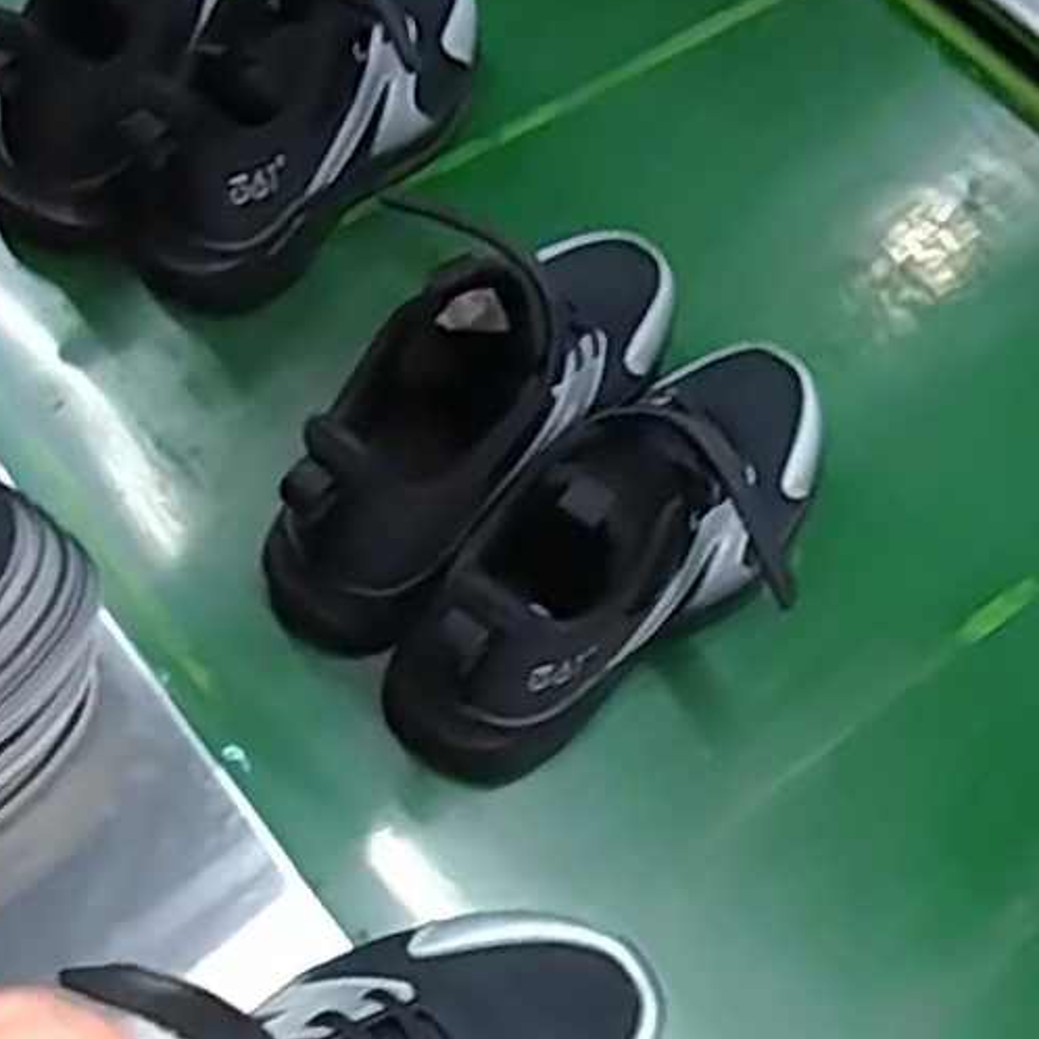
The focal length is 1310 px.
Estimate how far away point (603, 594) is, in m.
0.478
